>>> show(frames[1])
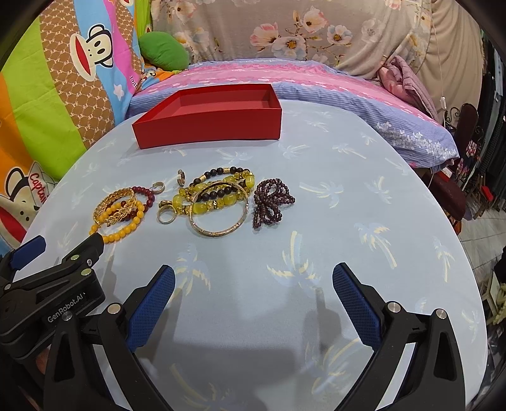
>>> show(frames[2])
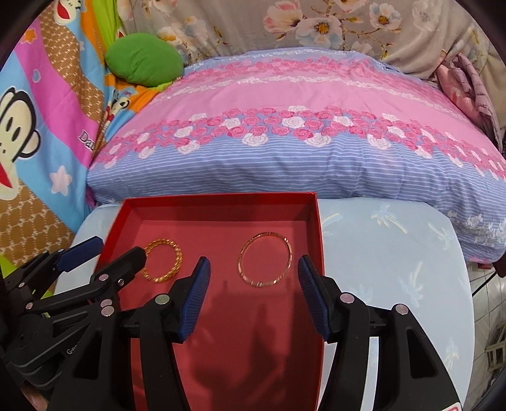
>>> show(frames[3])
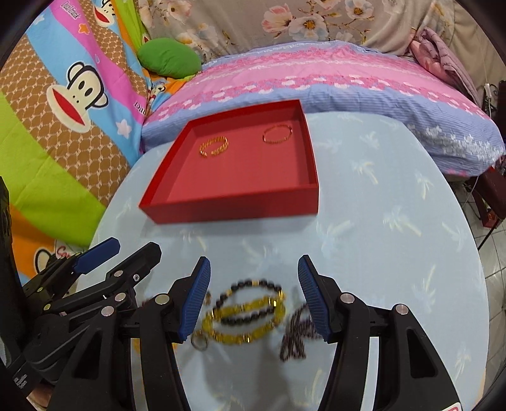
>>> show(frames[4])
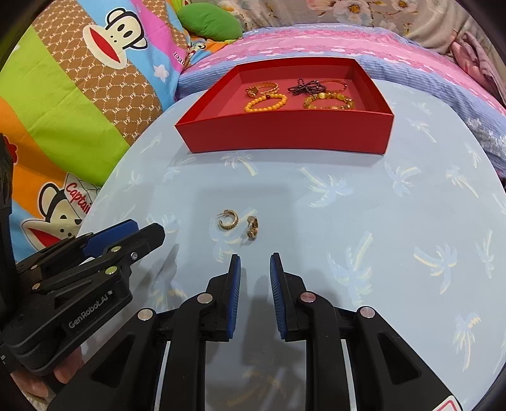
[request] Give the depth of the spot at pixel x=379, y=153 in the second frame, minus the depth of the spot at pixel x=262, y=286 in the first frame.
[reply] 93mm.
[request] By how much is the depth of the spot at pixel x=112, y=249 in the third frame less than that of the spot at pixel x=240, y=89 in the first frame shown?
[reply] 262mm.
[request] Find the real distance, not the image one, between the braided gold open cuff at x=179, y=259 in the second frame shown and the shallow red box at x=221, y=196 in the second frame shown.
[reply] 89mm.
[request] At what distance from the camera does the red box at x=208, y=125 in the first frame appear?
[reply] 265mm.
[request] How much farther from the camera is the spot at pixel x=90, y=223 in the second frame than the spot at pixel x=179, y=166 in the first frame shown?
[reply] 44mm.
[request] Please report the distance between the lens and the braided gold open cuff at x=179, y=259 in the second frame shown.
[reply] 212mm.
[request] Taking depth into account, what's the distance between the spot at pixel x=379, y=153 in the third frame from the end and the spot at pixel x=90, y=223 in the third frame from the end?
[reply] 515mm.
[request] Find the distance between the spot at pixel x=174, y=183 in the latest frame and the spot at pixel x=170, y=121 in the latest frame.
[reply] 214mm.
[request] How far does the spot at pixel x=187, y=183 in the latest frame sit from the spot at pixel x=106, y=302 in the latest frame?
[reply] 172mm.
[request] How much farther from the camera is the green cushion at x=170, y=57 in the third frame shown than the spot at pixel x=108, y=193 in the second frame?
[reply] 305mm.
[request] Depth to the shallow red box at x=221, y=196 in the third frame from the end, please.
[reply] 203mm.
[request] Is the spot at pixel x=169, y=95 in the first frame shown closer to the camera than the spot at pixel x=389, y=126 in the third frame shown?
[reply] Nope.
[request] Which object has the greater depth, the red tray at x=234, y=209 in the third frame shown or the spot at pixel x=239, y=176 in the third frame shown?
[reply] The spot at pixel x=239, y=176 in the third frame shown.
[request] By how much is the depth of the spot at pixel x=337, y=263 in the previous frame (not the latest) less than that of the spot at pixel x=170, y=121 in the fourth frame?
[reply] 161mm.
